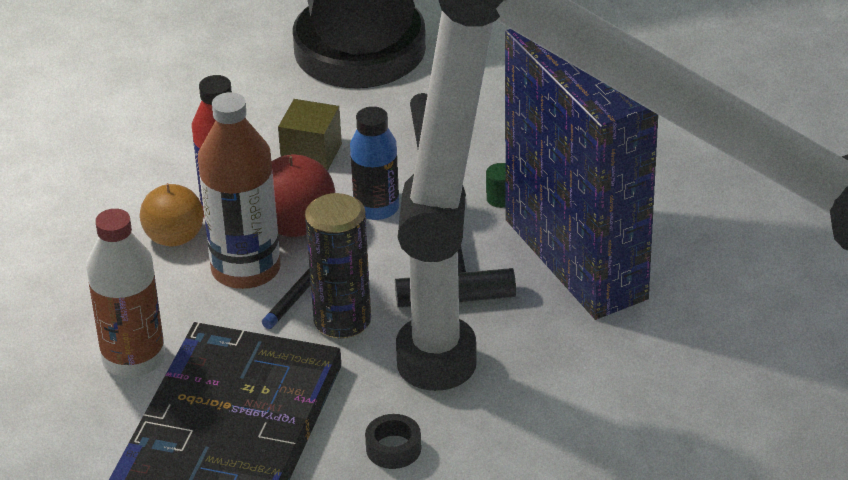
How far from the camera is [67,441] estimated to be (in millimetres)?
1922

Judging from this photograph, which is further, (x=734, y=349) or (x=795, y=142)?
(x=734, y=349)

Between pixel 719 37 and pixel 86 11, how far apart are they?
0.692 m

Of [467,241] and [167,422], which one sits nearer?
[167,422]

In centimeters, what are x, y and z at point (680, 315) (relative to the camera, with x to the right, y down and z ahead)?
(23.5, 6.9, 202.6)

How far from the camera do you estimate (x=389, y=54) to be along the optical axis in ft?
7.525

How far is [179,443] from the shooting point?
74.24 inches

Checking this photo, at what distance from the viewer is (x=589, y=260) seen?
1991 mm

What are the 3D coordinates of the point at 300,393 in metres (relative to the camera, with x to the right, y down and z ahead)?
(-0.108, 0.134, 1.929)

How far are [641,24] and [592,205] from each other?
49.0 centimetres

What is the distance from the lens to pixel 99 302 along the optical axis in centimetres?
193.2

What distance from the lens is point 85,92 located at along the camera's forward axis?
2.316 m

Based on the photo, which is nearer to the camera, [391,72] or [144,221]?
[144,221]

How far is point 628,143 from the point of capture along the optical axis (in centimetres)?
190.8

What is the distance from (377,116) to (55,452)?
444 mm

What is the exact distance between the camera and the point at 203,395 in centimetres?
193.0

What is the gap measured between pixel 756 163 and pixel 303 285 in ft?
1.755
